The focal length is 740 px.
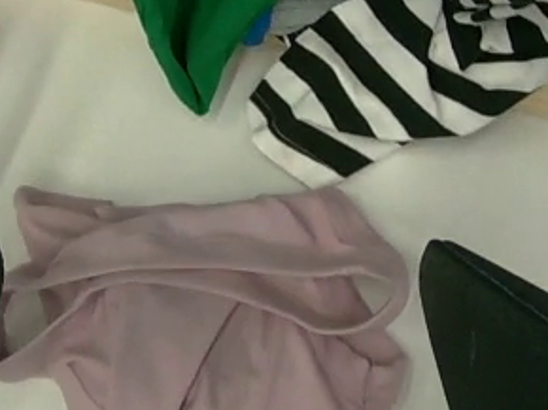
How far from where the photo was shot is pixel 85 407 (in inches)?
17.68

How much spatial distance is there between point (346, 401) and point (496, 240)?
14.0 centimetres

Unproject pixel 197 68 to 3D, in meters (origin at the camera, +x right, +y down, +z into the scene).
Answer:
(-0.051, -0.090, 0.485)

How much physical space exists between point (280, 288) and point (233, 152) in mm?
114

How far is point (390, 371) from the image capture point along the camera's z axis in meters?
0.453

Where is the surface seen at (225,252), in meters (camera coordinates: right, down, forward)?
(-0.030, 0.028, 0.452)

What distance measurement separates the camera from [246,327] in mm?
449

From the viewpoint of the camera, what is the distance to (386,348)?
0.463 m

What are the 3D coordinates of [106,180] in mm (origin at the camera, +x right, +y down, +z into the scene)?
(-122, -18, 534)

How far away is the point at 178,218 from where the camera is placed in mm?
466

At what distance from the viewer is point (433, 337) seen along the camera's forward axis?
0.488 ft

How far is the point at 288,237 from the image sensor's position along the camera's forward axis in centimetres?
46.6

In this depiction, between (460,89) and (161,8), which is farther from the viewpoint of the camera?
(460,89)

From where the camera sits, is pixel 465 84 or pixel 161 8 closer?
pixel 161 8

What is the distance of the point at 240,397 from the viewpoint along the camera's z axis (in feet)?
1.420

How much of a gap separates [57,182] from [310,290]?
209mm

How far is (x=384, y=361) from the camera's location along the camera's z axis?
1.505 ft

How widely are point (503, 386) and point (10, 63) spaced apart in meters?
0.547

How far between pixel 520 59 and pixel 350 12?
105 mm

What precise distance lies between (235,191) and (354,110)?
3.95 inches
